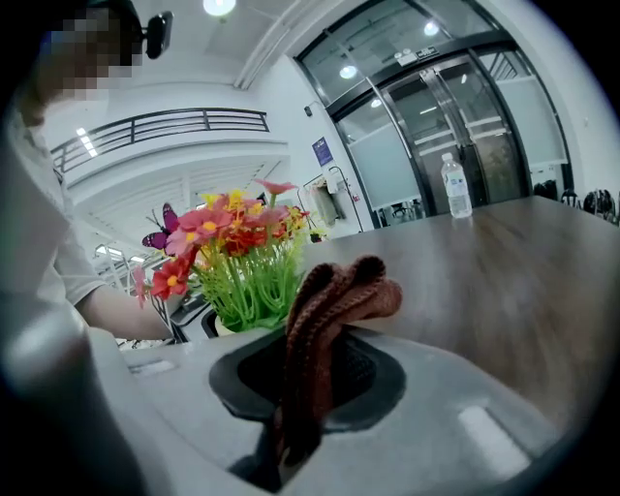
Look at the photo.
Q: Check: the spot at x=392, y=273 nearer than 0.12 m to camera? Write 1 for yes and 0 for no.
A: 0
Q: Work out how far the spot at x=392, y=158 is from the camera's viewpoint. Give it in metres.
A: 1.821 m
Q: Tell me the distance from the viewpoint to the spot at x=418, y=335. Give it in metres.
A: 0.116 m
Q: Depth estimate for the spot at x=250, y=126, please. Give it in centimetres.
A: 226.5 cm
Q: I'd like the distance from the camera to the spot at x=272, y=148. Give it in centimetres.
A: 235.8 cm
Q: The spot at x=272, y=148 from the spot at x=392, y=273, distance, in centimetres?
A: 297.7 cm
